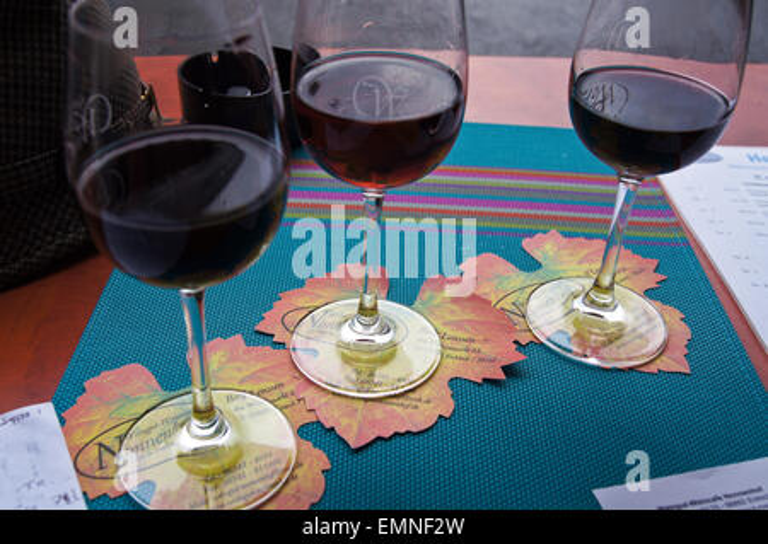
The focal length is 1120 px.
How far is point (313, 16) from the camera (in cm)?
44.8
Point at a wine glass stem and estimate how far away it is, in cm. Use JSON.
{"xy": [198, 367], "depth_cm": 43.9}
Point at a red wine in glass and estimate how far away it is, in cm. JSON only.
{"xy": [185, 203], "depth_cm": 38.1}
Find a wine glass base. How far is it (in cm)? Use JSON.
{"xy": [212, 466], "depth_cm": 44.7}
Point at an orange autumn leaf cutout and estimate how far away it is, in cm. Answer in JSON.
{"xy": [145, 394], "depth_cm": 47.2}
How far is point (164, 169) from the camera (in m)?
0.385
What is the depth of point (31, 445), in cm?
44.3
